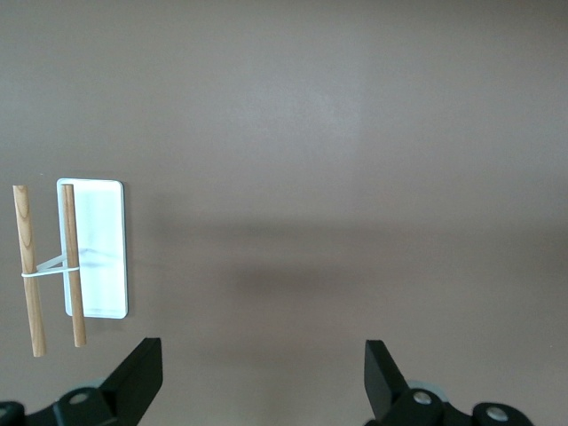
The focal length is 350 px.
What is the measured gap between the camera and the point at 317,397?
62.0 centimetres

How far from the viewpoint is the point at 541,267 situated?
57.1 cm

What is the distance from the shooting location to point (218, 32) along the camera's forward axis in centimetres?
52.0

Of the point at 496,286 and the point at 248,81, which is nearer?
the point at 248,81

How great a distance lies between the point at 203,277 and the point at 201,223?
0.094 m

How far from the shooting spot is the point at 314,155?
0.548m

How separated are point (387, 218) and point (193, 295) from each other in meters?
0.354

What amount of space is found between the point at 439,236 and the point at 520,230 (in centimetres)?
13.3

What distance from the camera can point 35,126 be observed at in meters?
0.549

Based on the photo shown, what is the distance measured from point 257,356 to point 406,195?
1.237 ft

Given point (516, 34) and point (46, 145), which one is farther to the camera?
point (46, 145)

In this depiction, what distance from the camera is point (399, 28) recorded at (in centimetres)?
51.4

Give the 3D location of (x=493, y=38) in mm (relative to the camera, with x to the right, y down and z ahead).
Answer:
(312, -268, 513)

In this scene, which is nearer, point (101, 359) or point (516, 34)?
point (516, 34)

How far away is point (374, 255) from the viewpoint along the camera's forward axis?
573mm

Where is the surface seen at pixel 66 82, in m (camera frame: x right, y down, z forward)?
(-0.348, -0.211, 0.537)

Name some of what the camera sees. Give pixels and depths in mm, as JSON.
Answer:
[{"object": "rack", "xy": [93, 252], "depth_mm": 577}]

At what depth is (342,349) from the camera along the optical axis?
0.603 m
